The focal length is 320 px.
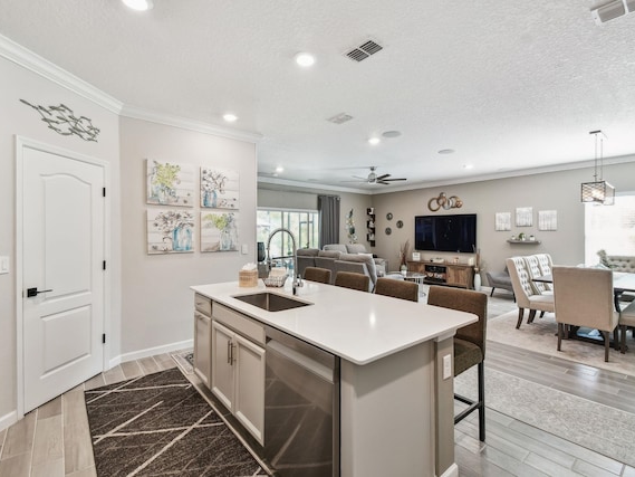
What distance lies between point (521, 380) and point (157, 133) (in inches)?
182

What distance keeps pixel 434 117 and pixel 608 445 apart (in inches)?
131

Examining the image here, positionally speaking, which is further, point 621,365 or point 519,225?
point 519,225

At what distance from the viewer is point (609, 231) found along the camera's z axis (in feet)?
19.0

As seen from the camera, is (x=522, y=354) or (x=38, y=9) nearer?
(x=38, y=9)

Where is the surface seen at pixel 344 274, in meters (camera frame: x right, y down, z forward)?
(0.28, 0.37, 3.29)

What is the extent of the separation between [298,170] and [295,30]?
4.92 m

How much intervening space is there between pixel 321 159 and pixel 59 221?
417 centimetres

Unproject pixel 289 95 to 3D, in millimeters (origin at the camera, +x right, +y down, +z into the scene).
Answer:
(-277, -1435, 3182)

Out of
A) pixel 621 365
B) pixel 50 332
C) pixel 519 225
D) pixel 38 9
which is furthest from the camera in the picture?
pixel 519 225

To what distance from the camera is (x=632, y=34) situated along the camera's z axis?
213 centimetres

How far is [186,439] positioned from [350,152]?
4.60 m

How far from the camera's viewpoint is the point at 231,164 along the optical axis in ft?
13.8

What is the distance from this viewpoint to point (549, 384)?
2.92m

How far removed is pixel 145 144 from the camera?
3.56 meters

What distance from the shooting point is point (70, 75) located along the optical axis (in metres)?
2.75

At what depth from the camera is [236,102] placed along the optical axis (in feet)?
10.9

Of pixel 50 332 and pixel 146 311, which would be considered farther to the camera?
pixel 146 311

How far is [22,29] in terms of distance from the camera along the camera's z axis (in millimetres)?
2184

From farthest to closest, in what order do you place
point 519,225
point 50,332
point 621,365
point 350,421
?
point 519,225 > point 621,365 > point 50,332 > point 350,421

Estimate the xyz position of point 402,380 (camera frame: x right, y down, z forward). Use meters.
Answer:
(0.41, 0.68, 1.51)

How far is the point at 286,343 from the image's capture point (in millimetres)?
1681

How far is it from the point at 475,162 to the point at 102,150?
237 inches
